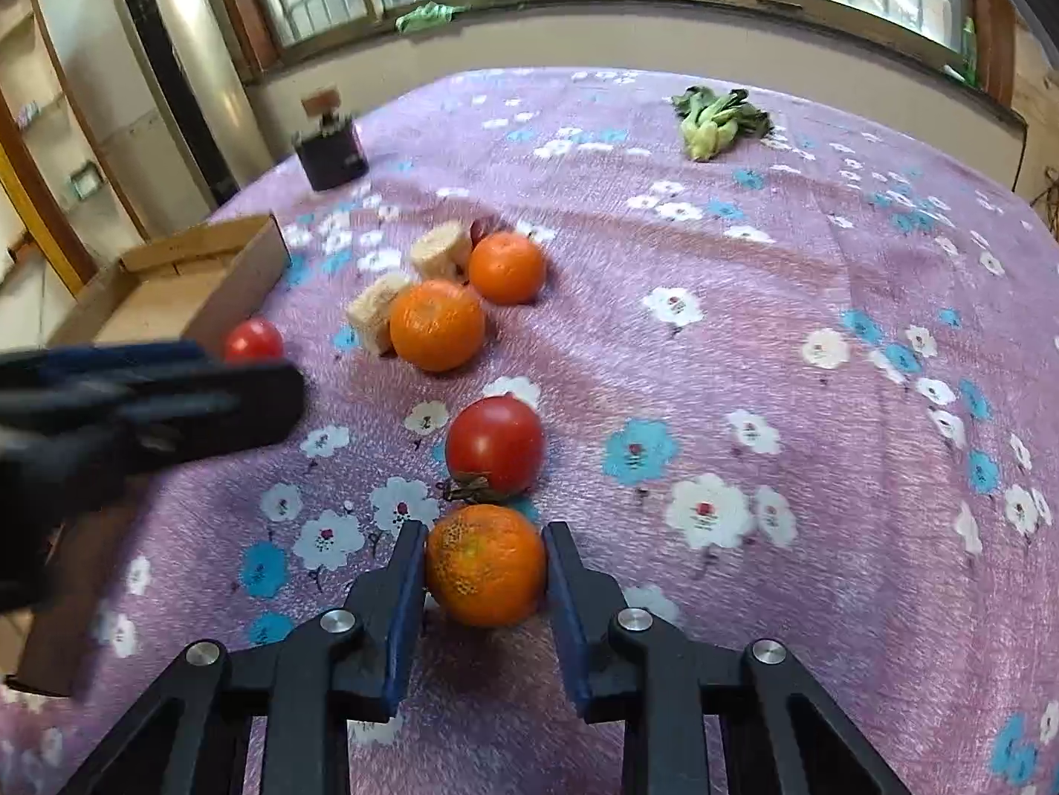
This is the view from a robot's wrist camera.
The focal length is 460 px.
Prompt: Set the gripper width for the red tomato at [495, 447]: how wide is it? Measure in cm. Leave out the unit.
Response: 2.9

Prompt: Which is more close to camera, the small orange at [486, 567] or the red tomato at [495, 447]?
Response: small orange

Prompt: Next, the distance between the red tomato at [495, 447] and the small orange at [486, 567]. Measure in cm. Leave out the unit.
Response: 3.7

